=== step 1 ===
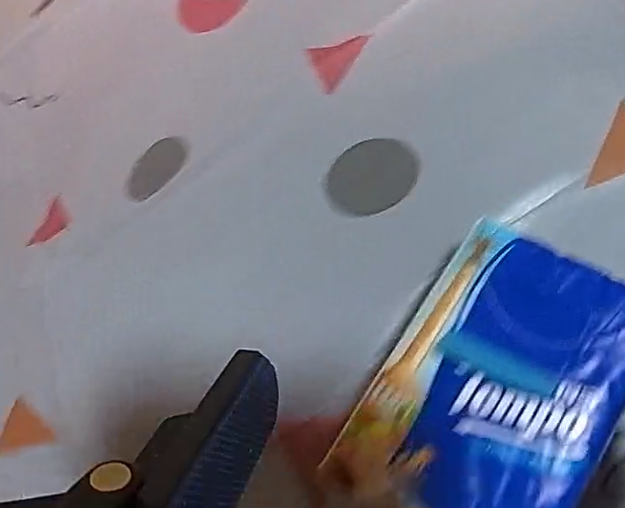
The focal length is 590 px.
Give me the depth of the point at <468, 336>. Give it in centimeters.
12.5
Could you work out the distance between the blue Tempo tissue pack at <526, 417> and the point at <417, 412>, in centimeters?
2.3
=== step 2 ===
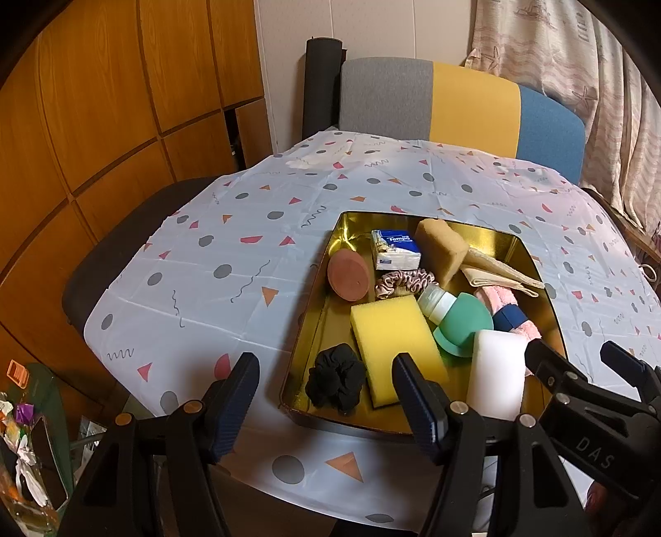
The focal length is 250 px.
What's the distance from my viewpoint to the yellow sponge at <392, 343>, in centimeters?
22.5
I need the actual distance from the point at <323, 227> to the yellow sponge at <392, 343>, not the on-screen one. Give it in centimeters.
25.0
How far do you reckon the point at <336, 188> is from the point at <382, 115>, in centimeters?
63.2
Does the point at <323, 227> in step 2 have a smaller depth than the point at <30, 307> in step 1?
no
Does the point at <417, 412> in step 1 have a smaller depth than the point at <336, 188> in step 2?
yes
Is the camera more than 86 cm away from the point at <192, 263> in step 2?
no
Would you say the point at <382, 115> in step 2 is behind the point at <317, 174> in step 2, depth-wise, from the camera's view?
yes
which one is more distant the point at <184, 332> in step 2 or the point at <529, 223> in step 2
point at <529, 223> in step 2
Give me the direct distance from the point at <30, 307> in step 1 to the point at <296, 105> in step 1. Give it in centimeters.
13.4
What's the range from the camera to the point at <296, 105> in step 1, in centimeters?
21.2
